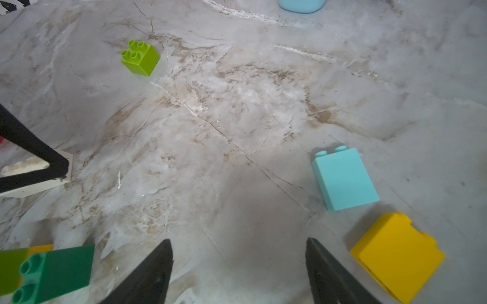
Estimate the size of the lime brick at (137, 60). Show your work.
Real size ~ 3.9 cm
Opposite edges: (131, 71), (147, 43)
Apparent size = sqrt((147 - 131)**2 + (71 - 43)**2) = 32 px
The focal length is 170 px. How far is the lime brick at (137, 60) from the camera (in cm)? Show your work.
Depth = focal length * real size / apparent size = 170 * 3.9 / 32 = 20.7 cm
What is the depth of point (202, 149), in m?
0.174
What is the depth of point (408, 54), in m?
0.166
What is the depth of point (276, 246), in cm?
13.5
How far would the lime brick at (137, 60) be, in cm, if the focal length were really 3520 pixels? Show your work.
Depth = focal length * real size / apparent size = 3520 * 3.9 / 32 = 429.0 cm
